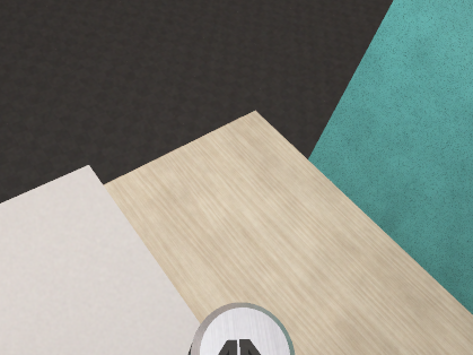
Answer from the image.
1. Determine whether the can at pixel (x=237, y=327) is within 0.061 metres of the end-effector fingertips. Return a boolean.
True
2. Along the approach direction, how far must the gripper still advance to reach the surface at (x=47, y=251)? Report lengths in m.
0.171 metres or so.
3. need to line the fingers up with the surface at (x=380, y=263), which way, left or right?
Right.
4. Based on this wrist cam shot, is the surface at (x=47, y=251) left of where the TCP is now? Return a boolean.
True
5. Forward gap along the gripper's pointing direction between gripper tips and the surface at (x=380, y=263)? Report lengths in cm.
The surface at (x=380, y=263) is 21.8 centimetres ahead.
